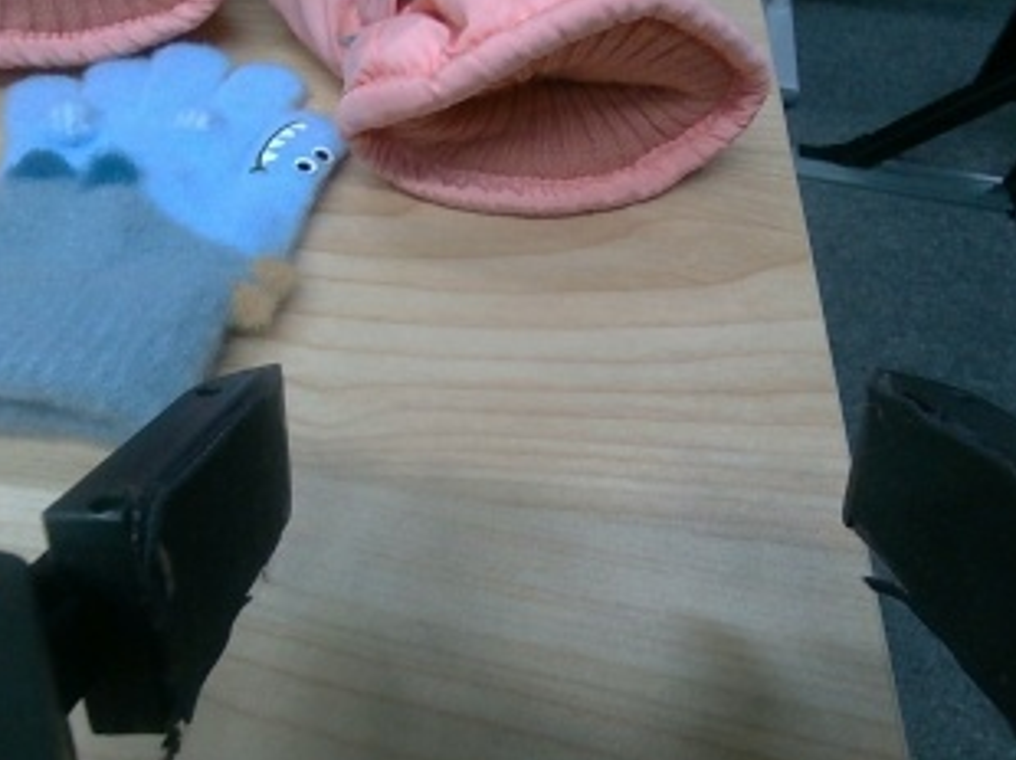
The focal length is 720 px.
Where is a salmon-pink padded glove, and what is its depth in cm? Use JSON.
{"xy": [542, 96], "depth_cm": 17.4}
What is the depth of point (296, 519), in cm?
12.4
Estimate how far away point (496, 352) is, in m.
0.15
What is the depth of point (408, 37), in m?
0.15
